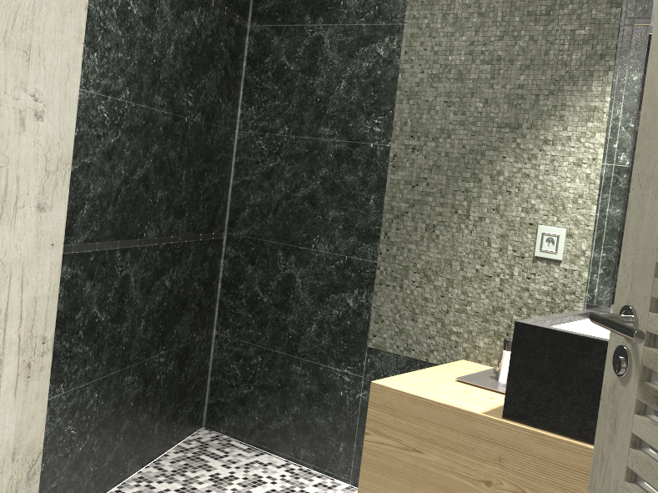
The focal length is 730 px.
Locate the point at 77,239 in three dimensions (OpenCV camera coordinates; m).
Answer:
(-0.89, -0.02, 2.86)

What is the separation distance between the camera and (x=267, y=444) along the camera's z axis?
390 centimetres

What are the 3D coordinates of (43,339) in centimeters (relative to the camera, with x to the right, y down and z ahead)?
(-30, 10, 87)

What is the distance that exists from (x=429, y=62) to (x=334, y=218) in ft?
2.92

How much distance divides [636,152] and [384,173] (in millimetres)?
2065

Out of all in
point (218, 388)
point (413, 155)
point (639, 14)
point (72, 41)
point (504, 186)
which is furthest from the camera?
point (218, 388)

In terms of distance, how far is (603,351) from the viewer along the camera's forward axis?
2.09m

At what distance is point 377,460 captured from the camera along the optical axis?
2622mm

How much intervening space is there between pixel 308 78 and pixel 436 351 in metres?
1.52

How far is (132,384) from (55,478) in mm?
538

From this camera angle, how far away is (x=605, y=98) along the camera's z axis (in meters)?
2.71

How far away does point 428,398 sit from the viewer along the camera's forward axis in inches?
97.8

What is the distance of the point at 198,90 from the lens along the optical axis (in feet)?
11.8

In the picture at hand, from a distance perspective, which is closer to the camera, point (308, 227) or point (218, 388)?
point (308, 227)

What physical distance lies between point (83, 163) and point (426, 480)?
1651 millimetres

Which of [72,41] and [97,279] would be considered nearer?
[72,41]

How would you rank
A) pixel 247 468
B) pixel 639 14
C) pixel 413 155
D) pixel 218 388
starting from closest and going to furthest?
pixel 639 14, pixel 413 155, pixel 247 468, pixel 218 388

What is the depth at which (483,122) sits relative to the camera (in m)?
3.07

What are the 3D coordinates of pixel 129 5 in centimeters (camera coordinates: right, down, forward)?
(-74, -91, 296)

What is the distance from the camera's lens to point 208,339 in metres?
4.12

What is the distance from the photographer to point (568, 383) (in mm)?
2166

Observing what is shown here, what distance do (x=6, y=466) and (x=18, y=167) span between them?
1.00ft

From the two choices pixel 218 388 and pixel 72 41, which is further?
pixel 218 388
